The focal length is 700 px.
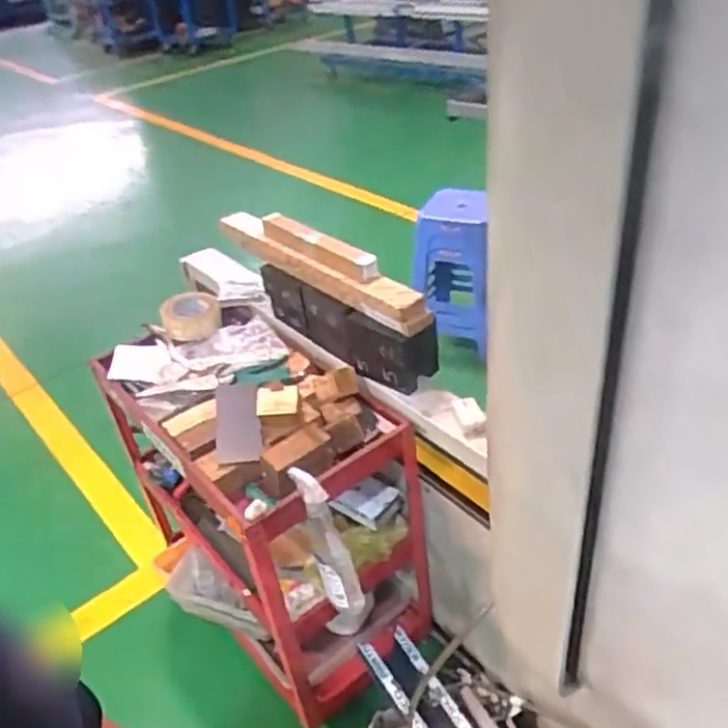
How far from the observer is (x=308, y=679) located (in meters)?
1.604

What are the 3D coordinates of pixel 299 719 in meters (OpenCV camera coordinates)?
(-0.151, 0.825, 1.633)

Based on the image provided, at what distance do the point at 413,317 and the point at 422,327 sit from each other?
0.029m

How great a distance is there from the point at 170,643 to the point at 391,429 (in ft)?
3.013

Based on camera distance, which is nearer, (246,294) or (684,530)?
(684,530)

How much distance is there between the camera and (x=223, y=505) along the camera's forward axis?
119.9 centimetres

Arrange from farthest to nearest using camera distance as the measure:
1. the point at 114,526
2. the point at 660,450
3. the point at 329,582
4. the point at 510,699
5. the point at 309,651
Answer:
the point at 114,526 → the point at 309,651 → the point at 510,699 → the point at 329,582 → the point at 660,450

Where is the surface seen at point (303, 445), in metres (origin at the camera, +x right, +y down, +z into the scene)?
(-0.108, 0.145, 1.249)

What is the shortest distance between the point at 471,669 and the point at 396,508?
0.415 m

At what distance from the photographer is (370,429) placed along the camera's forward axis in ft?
4.482

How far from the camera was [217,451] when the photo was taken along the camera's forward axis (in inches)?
50.54

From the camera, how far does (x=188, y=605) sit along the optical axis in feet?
5.397

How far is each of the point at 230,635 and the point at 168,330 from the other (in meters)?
0.779

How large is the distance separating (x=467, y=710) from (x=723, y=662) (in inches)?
57.04

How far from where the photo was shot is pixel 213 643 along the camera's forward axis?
69.63 inches

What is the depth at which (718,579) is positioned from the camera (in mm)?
178

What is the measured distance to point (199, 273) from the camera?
196.8cm

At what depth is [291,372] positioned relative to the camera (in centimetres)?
145.8

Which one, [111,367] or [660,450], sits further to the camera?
[111,367]

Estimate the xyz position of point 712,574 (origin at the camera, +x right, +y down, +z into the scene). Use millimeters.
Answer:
(89, 54, 179)

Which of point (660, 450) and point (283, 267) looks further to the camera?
point (283, 267)

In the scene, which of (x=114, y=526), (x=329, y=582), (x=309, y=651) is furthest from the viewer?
(x=114, y=526)

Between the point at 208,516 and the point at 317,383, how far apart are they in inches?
17.71
